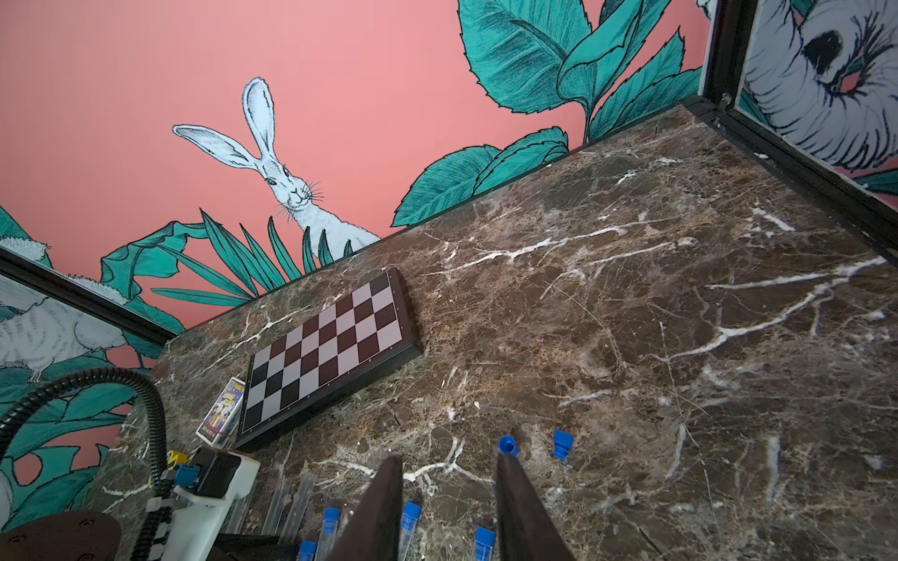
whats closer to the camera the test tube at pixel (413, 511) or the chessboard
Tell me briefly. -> The test tube.
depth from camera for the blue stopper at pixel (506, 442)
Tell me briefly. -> 29.2 cm, roughly.
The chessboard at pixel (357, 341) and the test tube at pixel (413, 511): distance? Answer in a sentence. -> That's roughly 20.2 cm.
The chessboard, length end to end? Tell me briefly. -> 28.0 cm end to end.
